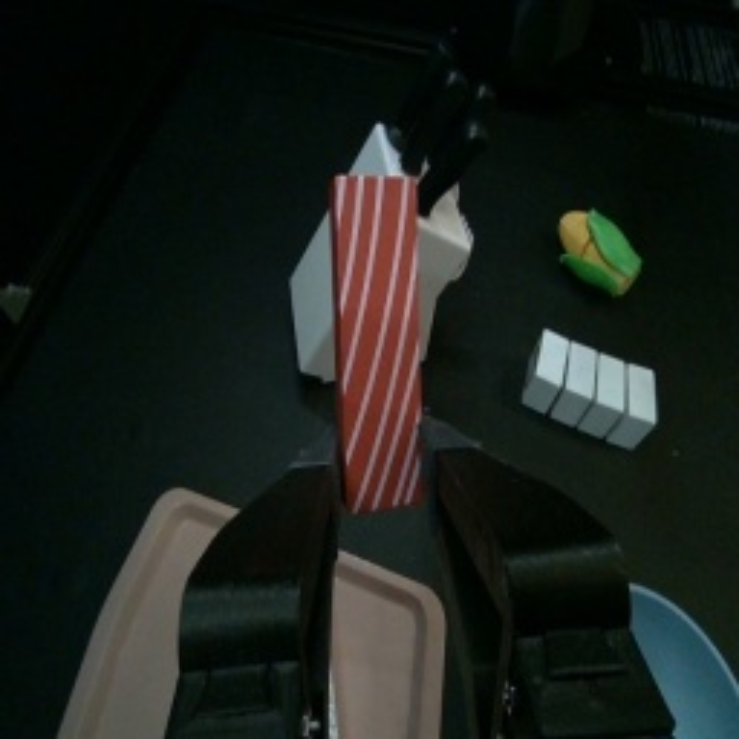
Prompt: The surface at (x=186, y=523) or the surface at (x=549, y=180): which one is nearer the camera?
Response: the surface at (x=186, y=523)

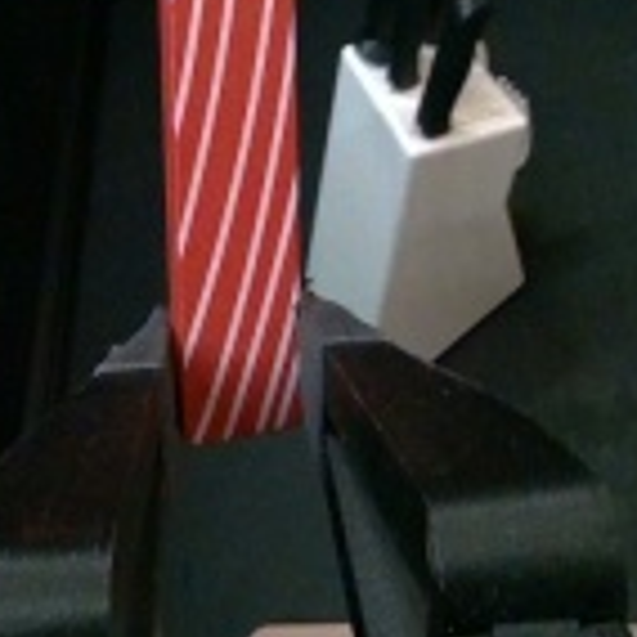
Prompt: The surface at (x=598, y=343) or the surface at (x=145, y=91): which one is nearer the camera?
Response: the surface at (x=598, y=343)

